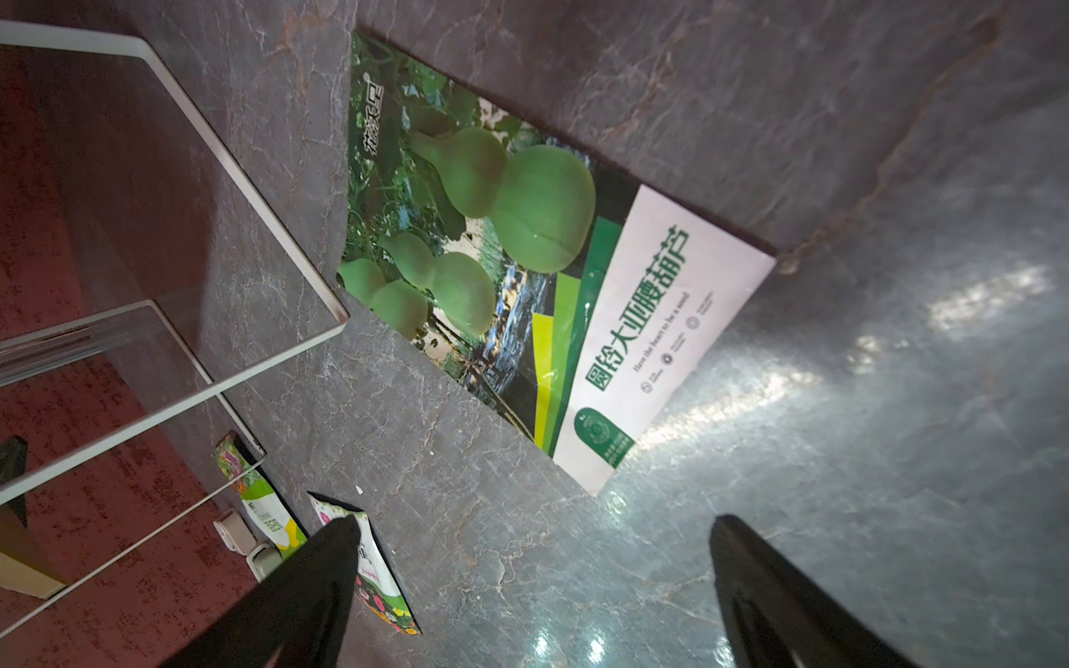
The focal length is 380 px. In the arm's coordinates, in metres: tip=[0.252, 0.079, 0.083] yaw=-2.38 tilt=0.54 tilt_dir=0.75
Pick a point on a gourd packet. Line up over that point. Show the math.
Gourd packet: at (520, 260)
Where the gripper would land: (623, 389)
Offset right in the picture ≈ -0.047 m
Offset up in the picture ≈ 0.043 m
Picture right, in the arm's axes = (cos(yaw), sin(yaw)) = (cos(-2.38), sin(-2.38)) = (-0.724, -0.690)
Picture up, in the arm's axes = (-sin(yaw), cos(yaw)) = (0.690, -0.724)
Move = offset right * picture right + offset up * picture up = -0.047 * (-0.724, -0.690) + 0.043 * (0.690, -0.724) = (0.064, 0.001) m
Target = tip + move = (0.252, 0.079) + (0.064, 0.001) = (0.316, 0.080) m
Length of the move = sqrt(0.064^2 + 0.001^2) = 0.064 m
Lined up already (within 0.02 m)? 0.064 >= 0.02, so no
